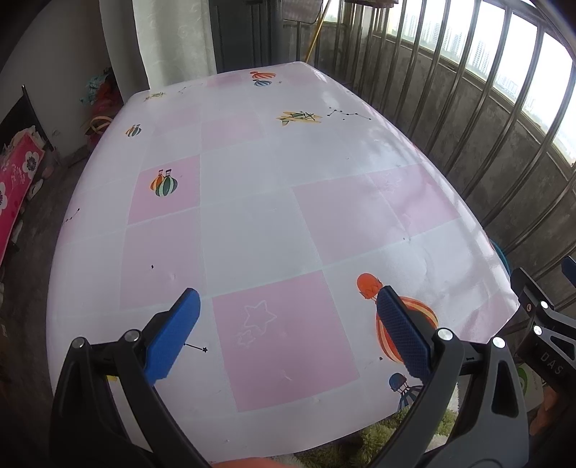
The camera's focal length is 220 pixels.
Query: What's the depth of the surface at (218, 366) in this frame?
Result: It's 0.131 meters away.
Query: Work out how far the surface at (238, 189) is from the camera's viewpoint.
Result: Roughly 0.226 meters.
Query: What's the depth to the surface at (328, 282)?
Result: I'd estimate 0.168 meters.
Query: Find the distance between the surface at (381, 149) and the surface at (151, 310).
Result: About 0.319 meters.
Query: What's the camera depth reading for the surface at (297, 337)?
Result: Estimated at 0.146 meters.
